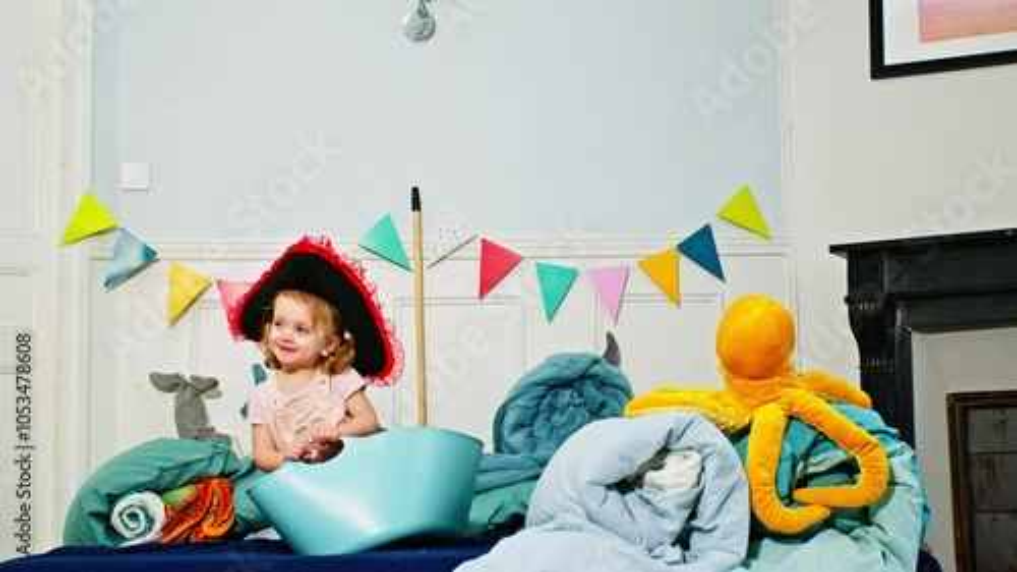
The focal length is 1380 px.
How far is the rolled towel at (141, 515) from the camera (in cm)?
268.2
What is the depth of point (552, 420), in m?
2.85
